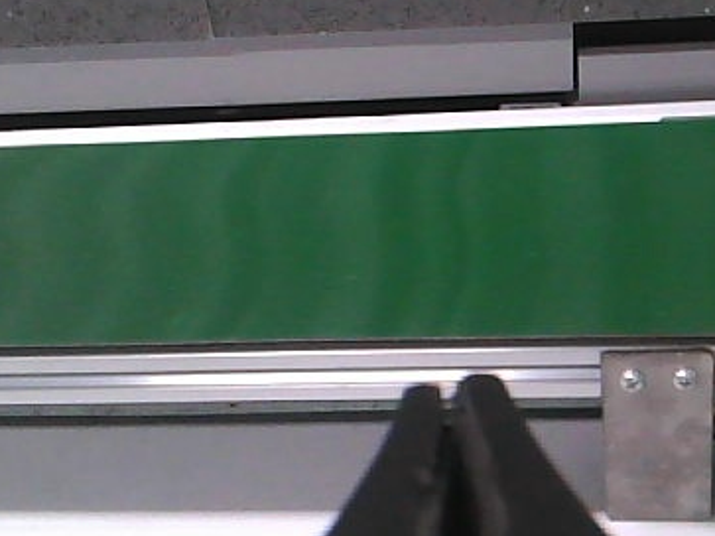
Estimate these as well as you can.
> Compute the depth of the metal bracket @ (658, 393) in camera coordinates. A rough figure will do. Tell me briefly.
The camera sees the metal bracket @ (658, 393) at a depth of 30 centimetres.
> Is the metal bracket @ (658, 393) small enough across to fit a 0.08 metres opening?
Yep
